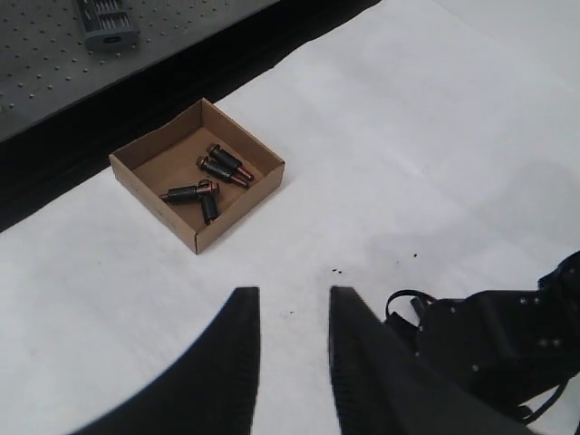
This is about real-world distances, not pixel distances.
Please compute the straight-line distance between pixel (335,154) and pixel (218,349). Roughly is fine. 57 centimetres
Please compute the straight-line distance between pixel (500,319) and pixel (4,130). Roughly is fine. 54 centimetres
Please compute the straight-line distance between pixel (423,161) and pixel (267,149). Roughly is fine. 24 centimetres
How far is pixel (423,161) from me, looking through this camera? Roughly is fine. 66 centimetres
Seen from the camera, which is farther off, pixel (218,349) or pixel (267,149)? pixel (267,149)
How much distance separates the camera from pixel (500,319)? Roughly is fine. 29 centimetres
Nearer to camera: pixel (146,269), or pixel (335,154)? pixel (146,269)
